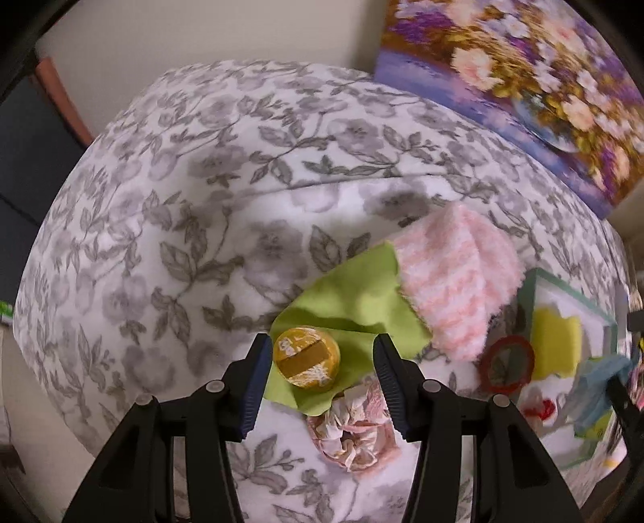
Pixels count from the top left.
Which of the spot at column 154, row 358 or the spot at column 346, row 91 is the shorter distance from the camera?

spot at column 154, row 358

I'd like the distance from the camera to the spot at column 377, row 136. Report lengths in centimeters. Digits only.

26.4

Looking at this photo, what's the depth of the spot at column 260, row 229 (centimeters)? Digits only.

22.1

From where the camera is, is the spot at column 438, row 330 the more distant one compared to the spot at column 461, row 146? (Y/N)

N

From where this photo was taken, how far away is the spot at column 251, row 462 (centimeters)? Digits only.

16.1

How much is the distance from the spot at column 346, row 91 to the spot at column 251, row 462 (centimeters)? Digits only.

46.7

